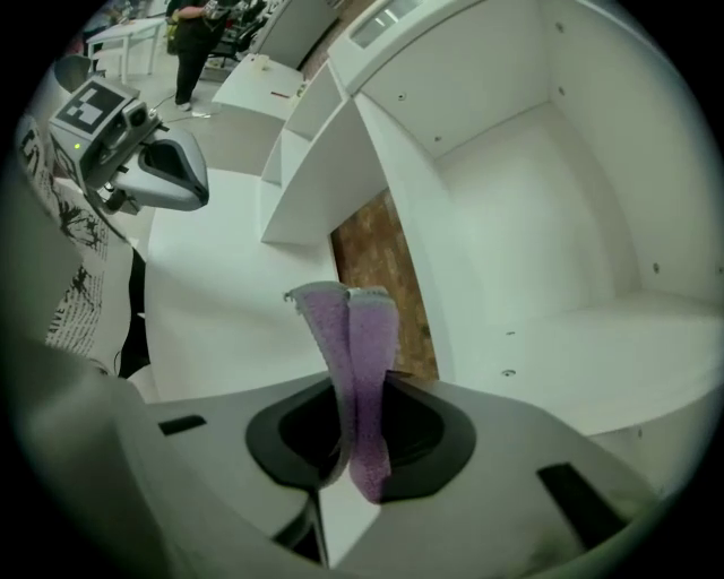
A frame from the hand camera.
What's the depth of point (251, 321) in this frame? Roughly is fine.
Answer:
46 centimetres or so.
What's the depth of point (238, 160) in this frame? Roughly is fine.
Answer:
87 centimetres or so.
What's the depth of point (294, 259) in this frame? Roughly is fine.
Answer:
60 centimetres or so.
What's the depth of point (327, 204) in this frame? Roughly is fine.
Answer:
43 centimetres or so.
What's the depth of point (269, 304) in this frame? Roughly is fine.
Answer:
51 centimetres or so.
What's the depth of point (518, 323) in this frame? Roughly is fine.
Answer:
24 centimetres or so.
